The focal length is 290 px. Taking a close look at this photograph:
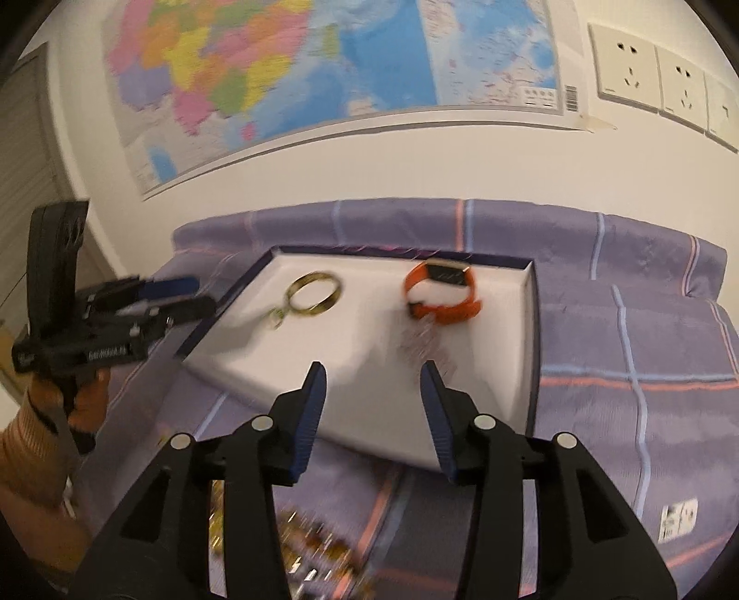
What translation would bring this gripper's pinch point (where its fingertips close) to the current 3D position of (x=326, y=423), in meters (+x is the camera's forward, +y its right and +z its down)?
(0.056, -0.034, 0.053)

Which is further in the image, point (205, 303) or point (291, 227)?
point (291, 227)

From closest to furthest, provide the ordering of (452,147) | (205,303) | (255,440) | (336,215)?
(255,440), (205,303), (452,147), (336,215)

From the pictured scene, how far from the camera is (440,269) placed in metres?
0.26

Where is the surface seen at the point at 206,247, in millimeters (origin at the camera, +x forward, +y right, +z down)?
(513, -346, -105)

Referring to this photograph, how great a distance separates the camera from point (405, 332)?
23.3cm

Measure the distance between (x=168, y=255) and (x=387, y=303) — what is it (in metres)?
0.80

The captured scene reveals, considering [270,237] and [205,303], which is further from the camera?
[270,237]

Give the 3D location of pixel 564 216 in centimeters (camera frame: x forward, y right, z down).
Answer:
(25.6, 21.5, -9.1)

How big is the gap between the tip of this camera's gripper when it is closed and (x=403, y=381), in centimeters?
7.7

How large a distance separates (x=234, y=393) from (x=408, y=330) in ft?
0.53

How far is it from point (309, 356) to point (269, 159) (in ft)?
1.01

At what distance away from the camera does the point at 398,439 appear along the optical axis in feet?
0.55

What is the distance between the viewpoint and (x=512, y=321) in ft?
0.71

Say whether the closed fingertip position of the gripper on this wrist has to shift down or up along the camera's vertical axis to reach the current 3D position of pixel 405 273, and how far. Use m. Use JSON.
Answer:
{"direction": "up", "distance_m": 0.061}

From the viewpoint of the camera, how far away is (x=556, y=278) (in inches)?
9.53

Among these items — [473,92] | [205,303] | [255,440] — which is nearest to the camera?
[255,440]

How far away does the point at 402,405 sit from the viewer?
186mm

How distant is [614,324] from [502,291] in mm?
114

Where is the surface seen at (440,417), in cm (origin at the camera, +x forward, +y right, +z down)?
(8.5, 2.2, 3.9)

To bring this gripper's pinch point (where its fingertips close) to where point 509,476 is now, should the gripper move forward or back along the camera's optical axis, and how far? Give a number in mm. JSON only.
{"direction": "back", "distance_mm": 77}

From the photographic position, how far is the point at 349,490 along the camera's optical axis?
14.6 centimetres

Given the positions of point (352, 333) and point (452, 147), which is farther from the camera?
point (452, 147)

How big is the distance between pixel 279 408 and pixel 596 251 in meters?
0.34

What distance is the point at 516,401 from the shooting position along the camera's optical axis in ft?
0.54

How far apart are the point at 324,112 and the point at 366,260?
19.8 centimetres

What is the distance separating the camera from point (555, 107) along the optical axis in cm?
19.5
